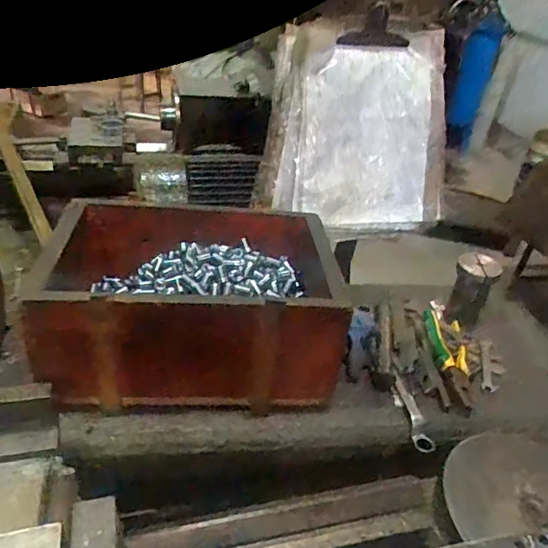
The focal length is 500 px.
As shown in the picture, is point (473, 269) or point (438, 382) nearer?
point (438, 382)

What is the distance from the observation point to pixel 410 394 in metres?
0.671

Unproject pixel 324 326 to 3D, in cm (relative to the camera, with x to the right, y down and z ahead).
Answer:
(5.8, 6.0, 56.8)

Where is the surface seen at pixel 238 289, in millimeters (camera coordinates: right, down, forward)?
(-47, 21, 672)

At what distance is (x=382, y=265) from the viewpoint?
145.7 cm

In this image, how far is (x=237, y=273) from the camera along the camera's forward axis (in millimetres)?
684

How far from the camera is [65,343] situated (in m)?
0.547

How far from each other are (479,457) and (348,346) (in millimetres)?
213

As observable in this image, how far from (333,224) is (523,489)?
0.458 m

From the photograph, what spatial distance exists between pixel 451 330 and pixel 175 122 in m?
0.769

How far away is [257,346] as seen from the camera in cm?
57.1

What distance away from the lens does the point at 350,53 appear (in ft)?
2.440

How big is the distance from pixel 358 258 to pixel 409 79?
28.93 inches

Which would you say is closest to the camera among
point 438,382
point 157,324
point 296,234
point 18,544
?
point 18,544

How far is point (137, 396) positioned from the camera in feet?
1.956

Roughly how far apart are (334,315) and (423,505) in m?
0.227

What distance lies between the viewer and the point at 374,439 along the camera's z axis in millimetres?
637

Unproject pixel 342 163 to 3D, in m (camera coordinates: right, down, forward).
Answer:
(0.110, -0.176, 0.802)

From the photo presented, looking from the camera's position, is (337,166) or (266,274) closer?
(266,274)

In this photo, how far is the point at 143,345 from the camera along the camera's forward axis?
56.4 cm

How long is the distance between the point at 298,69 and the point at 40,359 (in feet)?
1.721

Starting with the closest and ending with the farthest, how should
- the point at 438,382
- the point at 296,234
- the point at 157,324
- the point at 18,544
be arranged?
the point at 18,544
the point at 157,324
the point at 438,382
the point at 296,234

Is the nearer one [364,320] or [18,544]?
[18,544]
